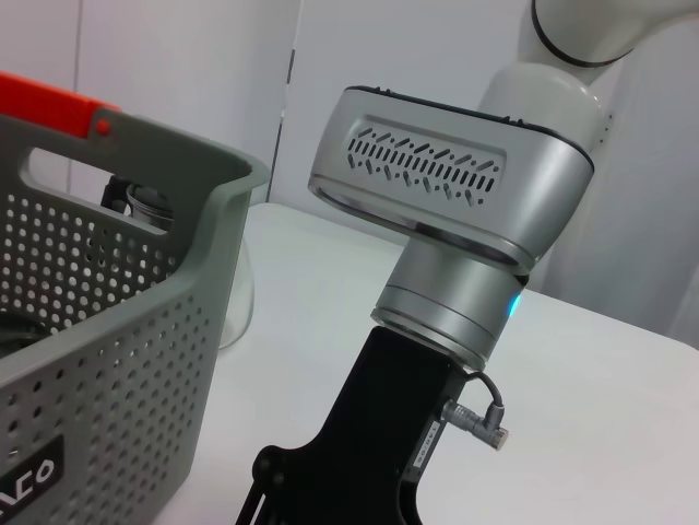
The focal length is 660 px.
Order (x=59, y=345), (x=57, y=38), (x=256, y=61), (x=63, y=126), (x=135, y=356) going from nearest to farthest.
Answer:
(x=59, y=345) < (x=135, y=356) < (x=63, y=126) < (x=57, y=38) < (x=256, y=61)

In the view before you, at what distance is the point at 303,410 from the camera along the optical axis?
0.483 metres

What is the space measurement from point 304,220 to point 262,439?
48.6 centimetres

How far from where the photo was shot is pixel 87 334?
0.227m

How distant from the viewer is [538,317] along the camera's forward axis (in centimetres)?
75.7

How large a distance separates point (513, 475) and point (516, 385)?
0.443 feet

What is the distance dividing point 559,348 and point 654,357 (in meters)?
0.116

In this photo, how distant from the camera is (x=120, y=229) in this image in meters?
0.406

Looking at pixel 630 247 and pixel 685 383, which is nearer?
pixel 685 383

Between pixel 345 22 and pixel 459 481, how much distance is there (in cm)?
59.0

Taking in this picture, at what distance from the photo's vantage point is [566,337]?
2.361ft

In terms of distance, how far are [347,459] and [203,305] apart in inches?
4.02

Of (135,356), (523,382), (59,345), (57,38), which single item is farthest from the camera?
(523,382)

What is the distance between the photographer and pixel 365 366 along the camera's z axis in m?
0.284

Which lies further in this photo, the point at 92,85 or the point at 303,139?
the point at 303,139

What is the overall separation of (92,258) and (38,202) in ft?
0.158

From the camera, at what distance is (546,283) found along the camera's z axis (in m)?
0.908

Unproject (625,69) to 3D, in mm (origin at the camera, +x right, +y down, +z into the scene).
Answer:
(334, -233, 794)

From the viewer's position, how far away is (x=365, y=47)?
2.730 ft

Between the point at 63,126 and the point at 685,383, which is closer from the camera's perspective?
the point at 63,126

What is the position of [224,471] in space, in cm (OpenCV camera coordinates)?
(-7.1, 12.5, 40.6)

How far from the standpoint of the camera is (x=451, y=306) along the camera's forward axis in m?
0.274

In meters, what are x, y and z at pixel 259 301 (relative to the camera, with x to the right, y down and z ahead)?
(-0.079, 0.034, 0.638)
